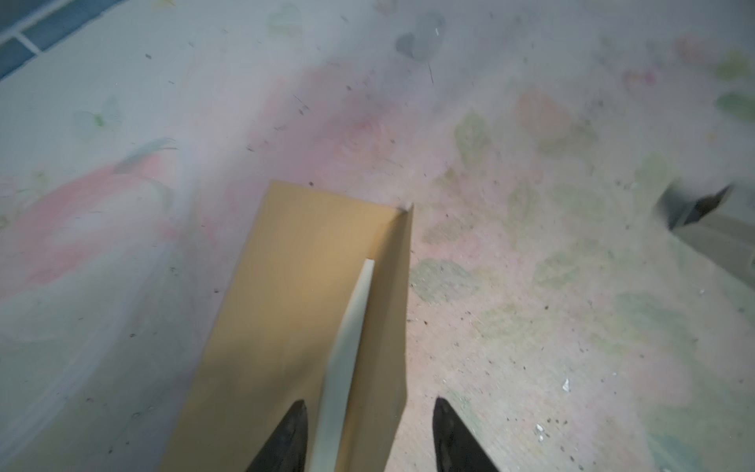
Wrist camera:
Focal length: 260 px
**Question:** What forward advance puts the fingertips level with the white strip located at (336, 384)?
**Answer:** 0.055 meters

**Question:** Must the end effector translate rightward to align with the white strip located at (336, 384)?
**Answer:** No

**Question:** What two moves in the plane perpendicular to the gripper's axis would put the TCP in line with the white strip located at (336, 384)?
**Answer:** Left: 0.018 meters / down: 0.054 meters

